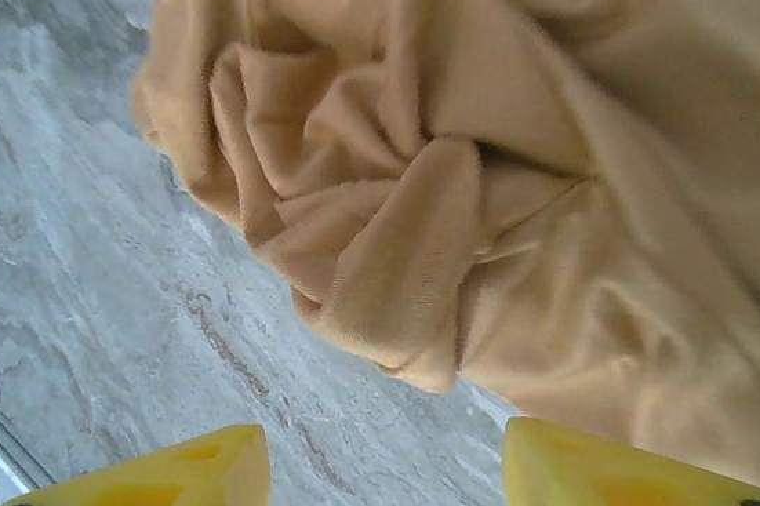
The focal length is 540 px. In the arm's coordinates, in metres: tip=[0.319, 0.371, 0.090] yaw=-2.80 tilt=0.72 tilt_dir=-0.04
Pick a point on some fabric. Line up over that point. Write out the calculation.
Fabric: pixel (513, 139)
Spot straight below the gripper: (487, 375)
Error right in the picture ~ 0.007 m
Error up in the picture ~ 0.052 m
Picture right, in the arm's axes = (cos(yaw), sin(yaw)) = (cos(-2.80), sin(-2.80)) = (-0.942, -0.335)
Picture up, in the arm's axes = (-sin(yaw), cos(yaw)) = (0.335, -0.942)
Move = error right * picture right + error up * picture up = 0.007 * (-0.942, -0.335) + 0.052 * (0.335, -0.942) = (0.011, -0.051) m
Target = tip + move = (0.319, 0.371) + (0.011, -0.051) = (0.330, 0.320) m
Distance to move = sqrt(0.011**2 + (-0.051)**2) = 0.052 m
Lined up before the move (within 0.02 m)? 0.052 >= 0.02, so no
